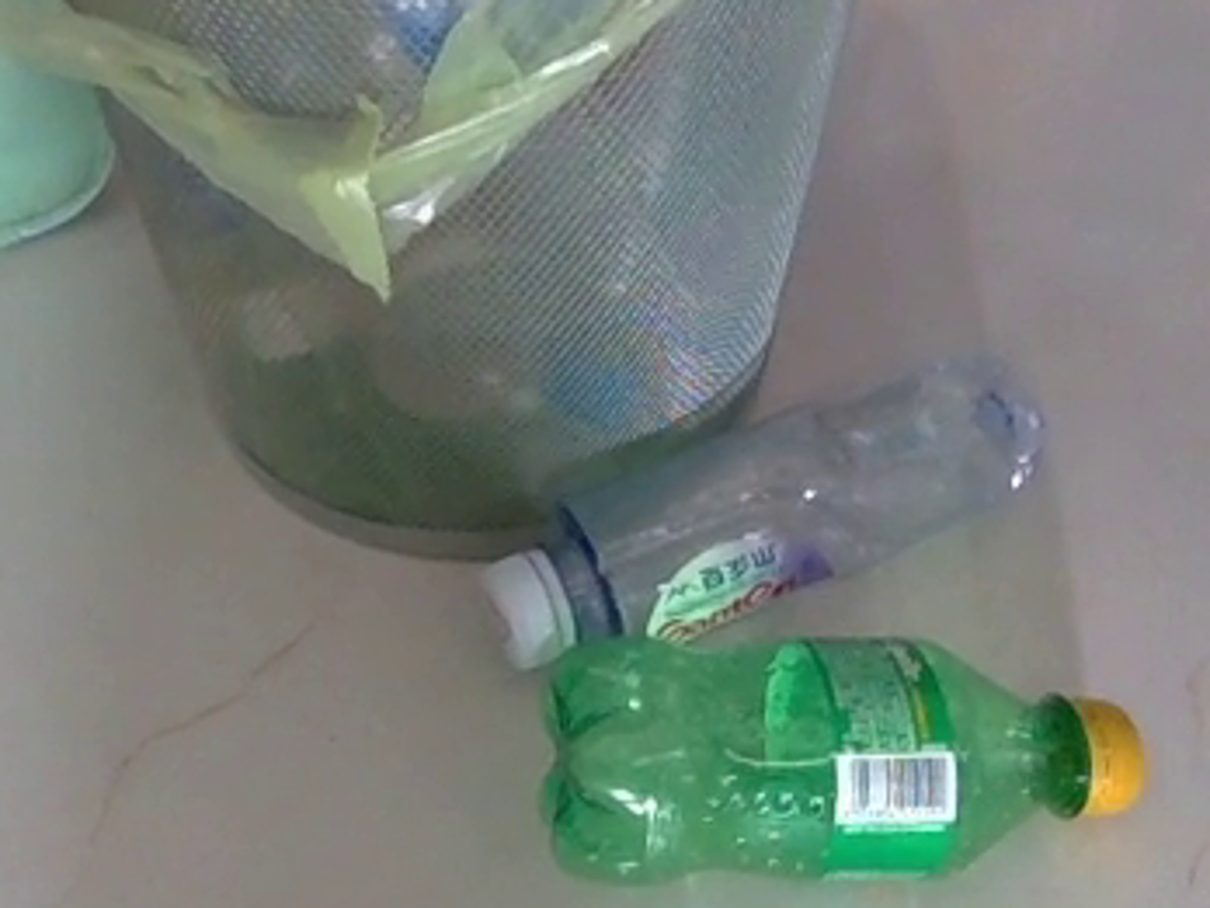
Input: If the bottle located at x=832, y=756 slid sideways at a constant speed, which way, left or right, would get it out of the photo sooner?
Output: right
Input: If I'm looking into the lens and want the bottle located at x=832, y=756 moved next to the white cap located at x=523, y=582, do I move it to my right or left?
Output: right
